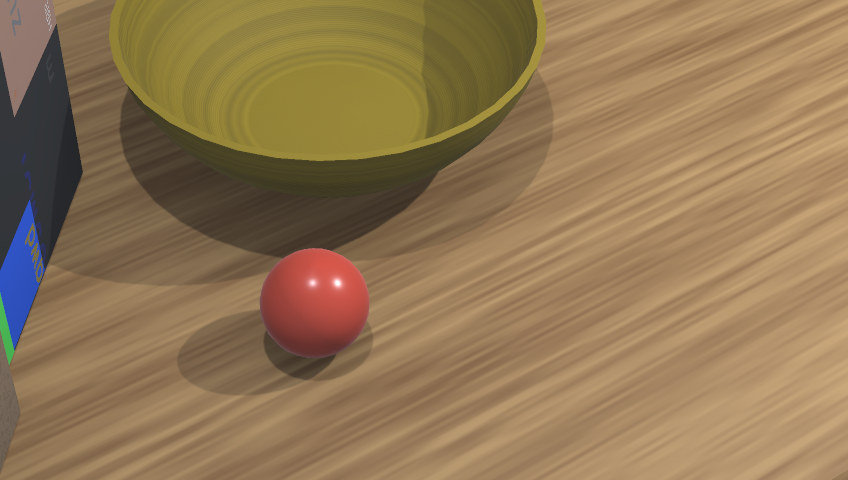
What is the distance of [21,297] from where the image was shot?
49.2 cm

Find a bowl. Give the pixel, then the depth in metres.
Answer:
(327, 84), 0.584 metres

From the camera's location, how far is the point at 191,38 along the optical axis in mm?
577

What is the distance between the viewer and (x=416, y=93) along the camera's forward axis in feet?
1.905

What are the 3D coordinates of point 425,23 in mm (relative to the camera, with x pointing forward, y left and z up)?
(593, -1, 83)

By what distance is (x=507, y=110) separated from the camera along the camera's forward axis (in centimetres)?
51.7

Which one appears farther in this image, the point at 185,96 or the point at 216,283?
the point at 185,96

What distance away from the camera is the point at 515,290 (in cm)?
51.4

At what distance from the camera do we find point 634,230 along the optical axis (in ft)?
1.758

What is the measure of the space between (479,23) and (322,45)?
6.3cm

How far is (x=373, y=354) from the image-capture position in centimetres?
49.2

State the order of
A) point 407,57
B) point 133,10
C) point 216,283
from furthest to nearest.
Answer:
1. point 407,57
2. point 133,10
3. point 216,283

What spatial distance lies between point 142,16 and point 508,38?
132mm

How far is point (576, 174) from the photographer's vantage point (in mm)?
556

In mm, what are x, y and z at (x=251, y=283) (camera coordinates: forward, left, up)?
(514, 57, -14)

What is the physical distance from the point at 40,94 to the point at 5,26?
4.2 cm

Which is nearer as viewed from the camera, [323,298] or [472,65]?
[323,298]

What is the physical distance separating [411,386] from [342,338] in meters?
0.027
